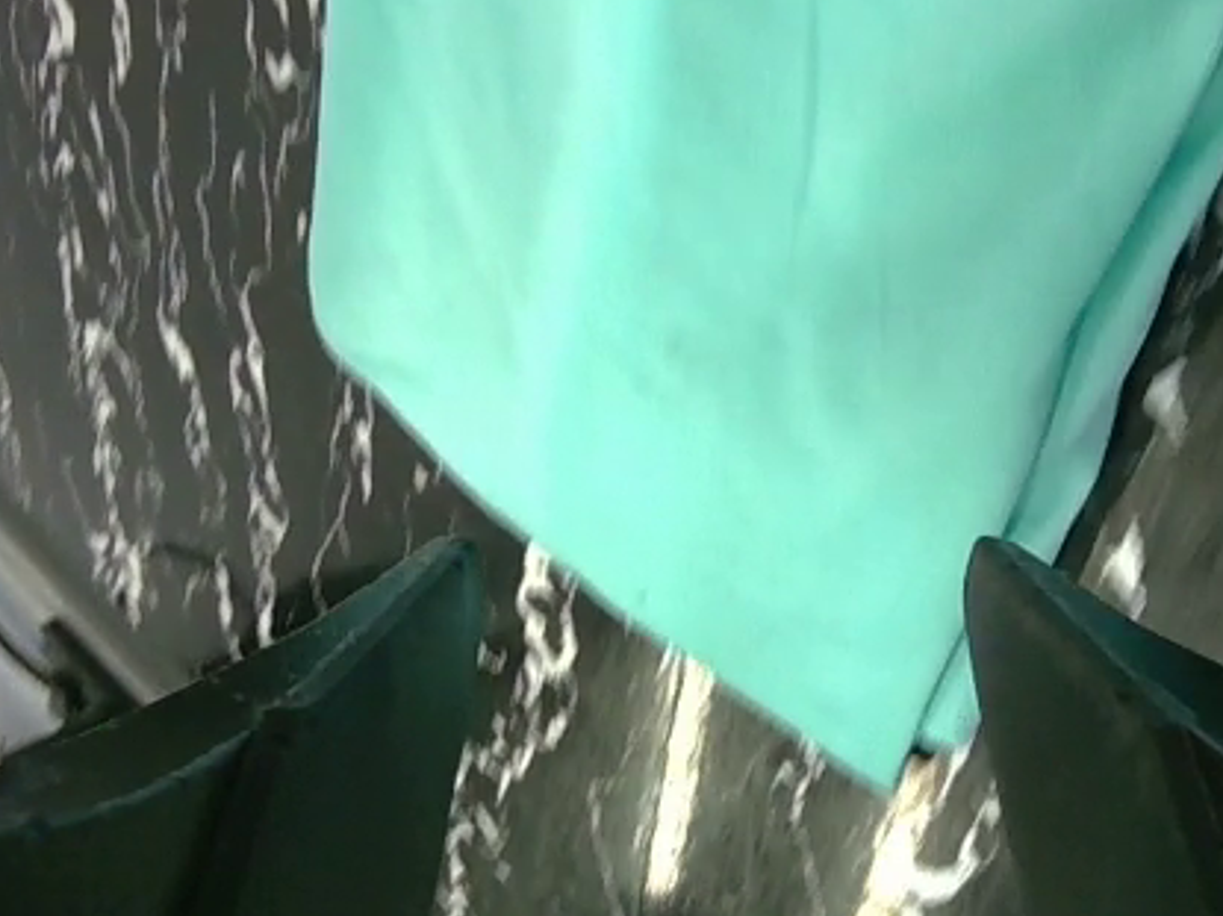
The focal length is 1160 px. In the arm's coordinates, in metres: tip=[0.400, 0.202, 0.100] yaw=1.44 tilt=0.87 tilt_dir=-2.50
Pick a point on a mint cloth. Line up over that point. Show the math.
Mint cloth: at (797, 63)
Going straight down, the gripper lands at: (957, 446)
Error right in the picture ≈ -0.037 m
Error up in the picture ≈ 0.062 m
Picture right, in the arm's axes = (cos(yaw), sin(yaw)) = (cos(1.44), sin(1.44)) = (0.130, 0.991)
Picture up, in the arm's axes = (-sin(yaw), cos(yaw)) = (-0.991, 0.130)
Move = error right × picture right + error up × picture up = -0.037 × (0.130, 0.991) + 0.062 × (-0.991, 0.130) = (-0.066, -0.029) m
Goal = tip + move = (0.400, 0.202) + (-0.066, -0.029) = (0.334, 0.173) m
Distance to move = √((-0.066)² + (-0.029)²) = 0.072 m
Lined up already (within 0.02 m)? 0.072 ≥ 0.02, so no
